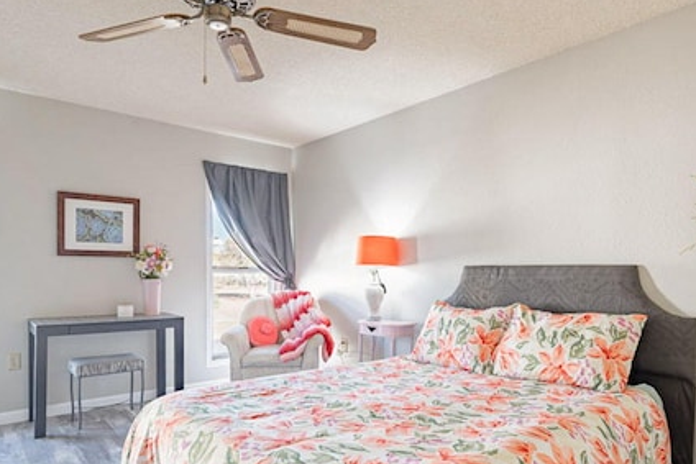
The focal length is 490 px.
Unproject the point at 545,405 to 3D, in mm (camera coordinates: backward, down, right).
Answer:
(-2041, 760, 863)

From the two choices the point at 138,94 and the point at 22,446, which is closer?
the point at 22,446

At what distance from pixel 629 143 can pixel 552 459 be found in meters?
1.99

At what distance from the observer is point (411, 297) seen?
4032 mm

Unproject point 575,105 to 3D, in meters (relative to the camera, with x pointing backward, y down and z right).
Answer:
(-3.08, -0.77, 1.41)

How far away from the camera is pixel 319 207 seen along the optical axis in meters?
5.12

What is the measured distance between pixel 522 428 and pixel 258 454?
955 mm

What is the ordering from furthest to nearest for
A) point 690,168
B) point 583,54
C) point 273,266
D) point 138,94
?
point 273,266 > point 138,94 > point 583,54 > point 690,168

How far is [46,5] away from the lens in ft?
8.87

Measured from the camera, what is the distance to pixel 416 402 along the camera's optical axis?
6.99ft

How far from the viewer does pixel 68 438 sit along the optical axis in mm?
3404

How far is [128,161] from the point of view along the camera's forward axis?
4494mm

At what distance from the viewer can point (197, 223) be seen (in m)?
4.85

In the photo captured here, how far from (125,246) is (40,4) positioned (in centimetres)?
220

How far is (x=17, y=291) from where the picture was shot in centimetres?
389

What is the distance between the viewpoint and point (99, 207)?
14.1 feet

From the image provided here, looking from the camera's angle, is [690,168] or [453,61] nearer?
[690,168]

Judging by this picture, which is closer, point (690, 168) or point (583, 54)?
point (690, 168)

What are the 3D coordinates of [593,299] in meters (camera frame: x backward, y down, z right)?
(-2.80, 0.40, 1.44)

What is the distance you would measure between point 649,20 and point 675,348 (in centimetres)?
180

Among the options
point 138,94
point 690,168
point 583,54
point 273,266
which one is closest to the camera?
point 690,168

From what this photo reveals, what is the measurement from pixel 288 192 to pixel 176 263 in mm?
1442

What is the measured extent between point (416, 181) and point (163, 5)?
7.17 ft
